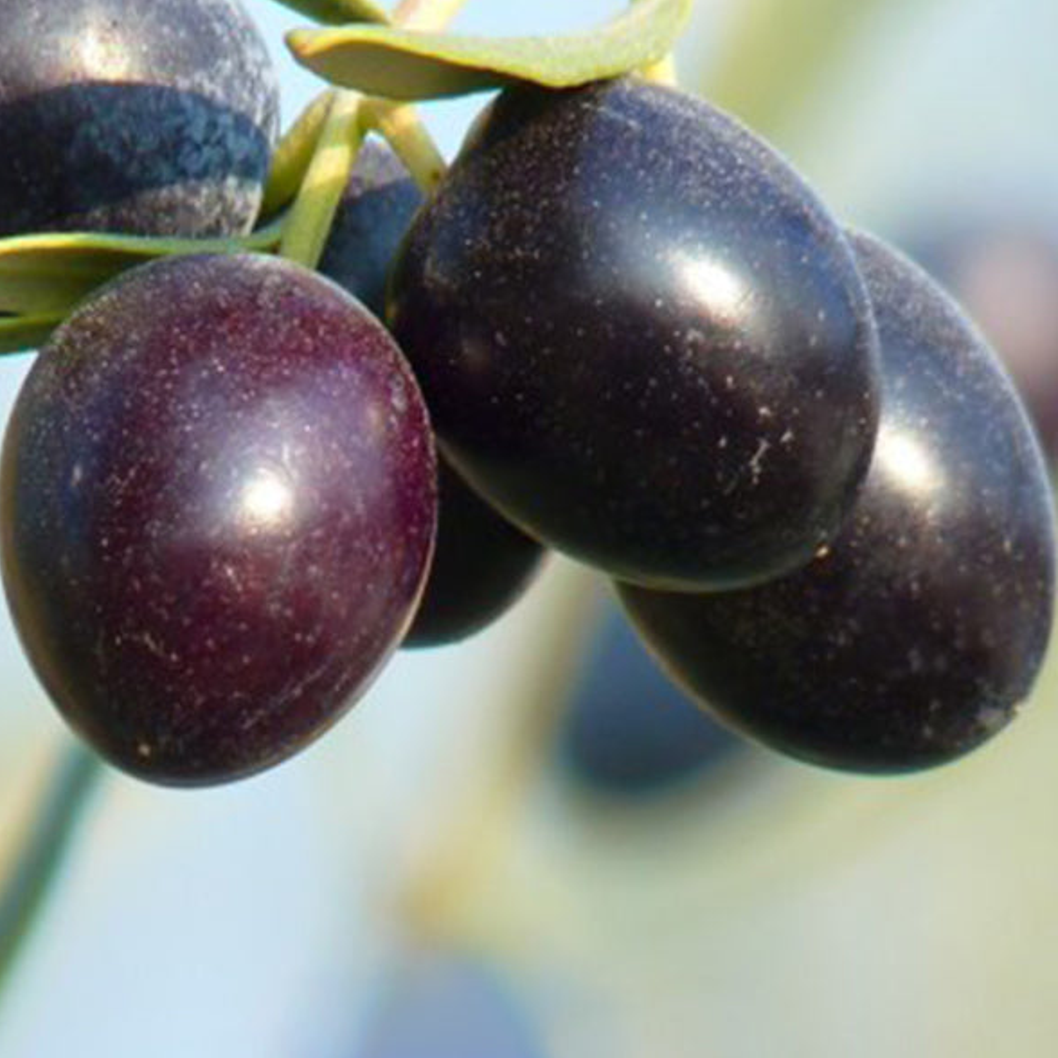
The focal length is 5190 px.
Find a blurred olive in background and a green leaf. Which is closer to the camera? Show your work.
Blurred olive in background: at (634, 720), depth ≈ 27.9 cm
Green leaf: at (497, 56), depth ≈ 18.8 cm
Depths: 18.8 < 27.9
Closer: green leaf
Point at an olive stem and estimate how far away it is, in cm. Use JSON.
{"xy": [324, 180], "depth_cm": 19.5}
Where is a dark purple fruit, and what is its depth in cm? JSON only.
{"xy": [895, 571], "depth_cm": 20.4}
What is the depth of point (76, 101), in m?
0.200
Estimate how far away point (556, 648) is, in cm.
27.6
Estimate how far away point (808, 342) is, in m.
0.189
